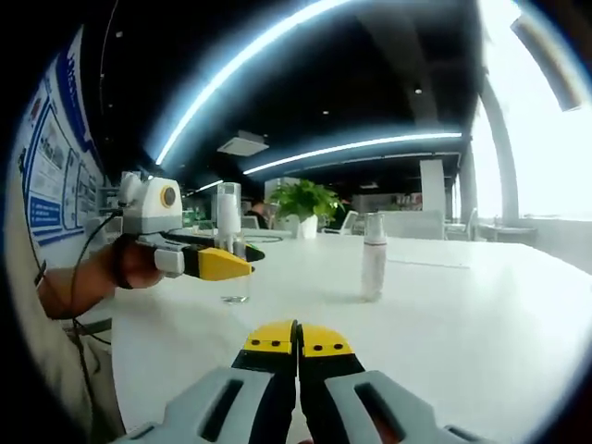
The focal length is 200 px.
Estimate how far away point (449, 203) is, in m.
4.609
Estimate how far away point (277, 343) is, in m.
0.075
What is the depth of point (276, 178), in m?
5.810
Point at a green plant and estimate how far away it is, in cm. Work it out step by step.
Position in the image: (302, 199)
Endpoints: (305, 179), (307, 217)
Size in pixels = √((307 − 305)² + (217 − 179)²) = 38 px
Physical size ≈ 19.3 cm
Distance from the camera = focal length × physical size ÷ size in pixels = 200 × 19.3 ÷ 38 = 101.6 cm
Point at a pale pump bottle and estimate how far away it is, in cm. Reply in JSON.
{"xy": [375, 238], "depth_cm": 24.9}
